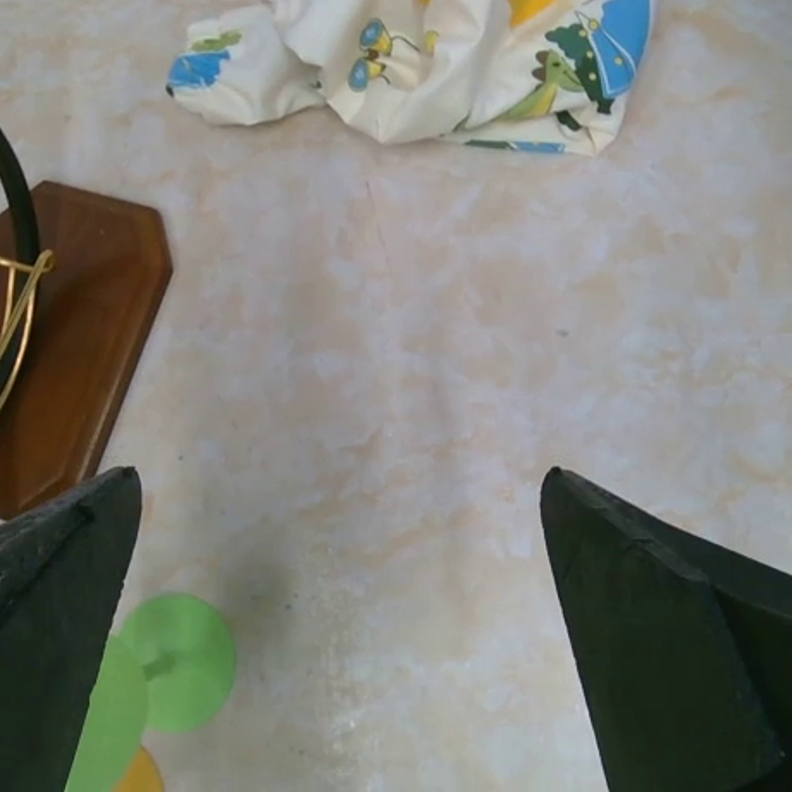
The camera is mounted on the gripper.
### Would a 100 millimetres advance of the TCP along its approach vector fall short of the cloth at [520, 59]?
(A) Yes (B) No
(A)

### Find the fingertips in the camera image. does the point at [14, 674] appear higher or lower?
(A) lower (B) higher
(A)

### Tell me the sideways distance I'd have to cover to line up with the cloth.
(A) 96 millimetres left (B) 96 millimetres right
(B)

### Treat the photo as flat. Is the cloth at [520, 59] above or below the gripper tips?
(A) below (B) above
(B)

